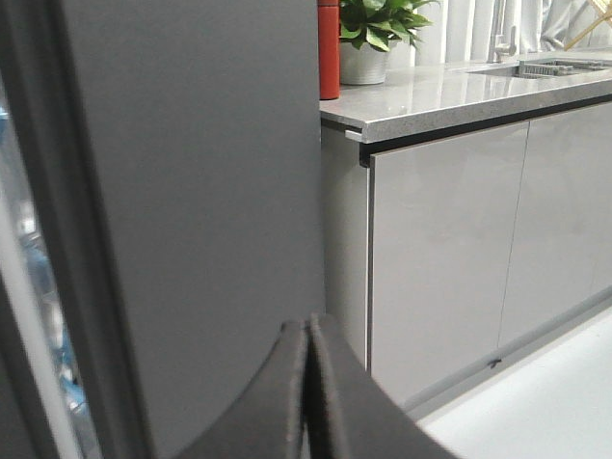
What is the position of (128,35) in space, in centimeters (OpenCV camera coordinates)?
(-21.5, -23.5, 57.2)

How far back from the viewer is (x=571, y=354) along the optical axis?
5.229ft

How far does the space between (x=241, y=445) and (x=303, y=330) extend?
4.3 centimetres

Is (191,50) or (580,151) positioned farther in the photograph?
(580,151)

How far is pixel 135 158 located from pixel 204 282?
227mm

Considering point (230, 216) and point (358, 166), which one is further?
point (358, 166)

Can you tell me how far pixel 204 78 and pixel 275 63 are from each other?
12.6 centimetres

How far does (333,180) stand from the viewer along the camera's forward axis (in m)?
1.08

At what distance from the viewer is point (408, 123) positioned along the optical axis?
0.96m

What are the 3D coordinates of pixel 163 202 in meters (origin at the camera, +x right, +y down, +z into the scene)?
(-0.199, -0.038, 0.663)

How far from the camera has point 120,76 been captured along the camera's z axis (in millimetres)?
580

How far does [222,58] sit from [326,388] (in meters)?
0.65

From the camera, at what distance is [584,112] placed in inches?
50.35

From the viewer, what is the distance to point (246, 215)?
76.9cm

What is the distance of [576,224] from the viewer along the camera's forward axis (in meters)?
1.47

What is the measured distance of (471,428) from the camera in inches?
51.13

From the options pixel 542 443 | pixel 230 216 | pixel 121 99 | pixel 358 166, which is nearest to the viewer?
pixel 121 99

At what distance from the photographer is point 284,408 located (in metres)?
0.08

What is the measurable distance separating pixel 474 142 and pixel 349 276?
0.43 metres

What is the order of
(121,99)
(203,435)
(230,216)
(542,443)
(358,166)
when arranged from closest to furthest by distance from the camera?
(203,435)
(121,99)
(230,216)
(358,166)
(542,443)

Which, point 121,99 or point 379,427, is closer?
point 379,427

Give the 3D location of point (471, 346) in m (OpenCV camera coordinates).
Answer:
(0.473, 0.334, 1.375)

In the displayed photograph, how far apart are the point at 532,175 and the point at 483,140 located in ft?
0.74
